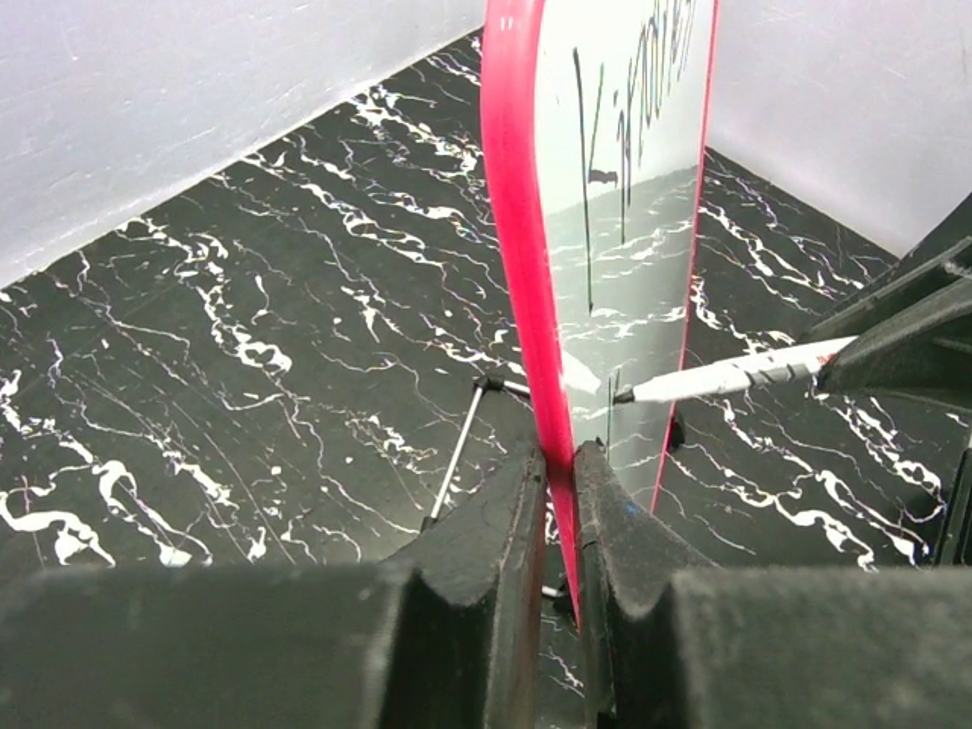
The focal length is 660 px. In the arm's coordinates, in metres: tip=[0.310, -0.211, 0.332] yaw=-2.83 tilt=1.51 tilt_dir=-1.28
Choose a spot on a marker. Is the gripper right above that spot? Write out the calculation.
Marker: at (792, 363)
Going straight down, the gripper lands at: (558, 448)
Offset right in the image ≈ 0.079 m
Offset up in the image ≈ 0.050 m
Image right, in the arm's axes = (cos(yaw), sin(yaw)) = (cos(-2.83), sin(-2.83)) = (-0.952, -0.307)
Image up, in the arm's axes = (-sin(yaw), cos(yaw)) = (0.307, -0.952)
Move = offset right × image right + offset up × image up = 0.079 × (-0.952, -0.307) + 0.050 × (0.307, -0.952) = (-0.060, -0.072) m
New position = tip + move = (0.310, -0.211) + (-0.060, -0.072) = (0.250, -0.283) m
Length of the move = √((-0.060)² + (-0.072)²) = 0.094 m
Lined up (within 0.02 m)? 0.094 ≥ 0.02, so no
